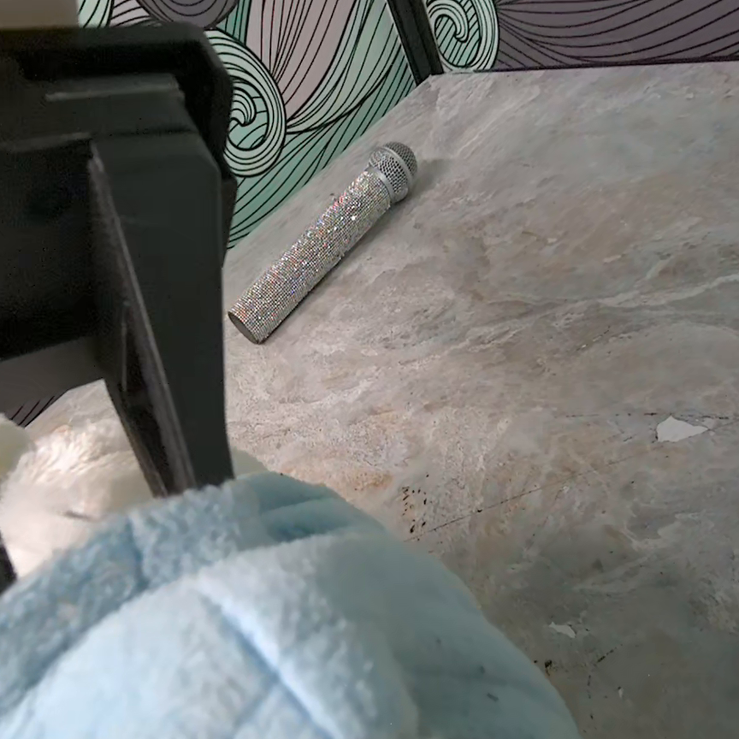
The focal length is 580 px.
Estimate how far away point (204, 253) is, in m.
0.095
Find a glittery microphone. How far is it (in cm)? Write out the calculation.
Pixel: (382, 184)
Edge pixels: (243, 334), (411, 150)
Size in the image = √((411 - 243)² + (334 - 150)²) = 249 px
True size ≈ 22.8 cm
Depth = focal length · true size / size in the image = 580 · 22.8 / 249 = 53.1 cm
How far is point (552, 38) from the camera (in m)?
0.616
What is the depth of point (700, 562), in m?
0.245
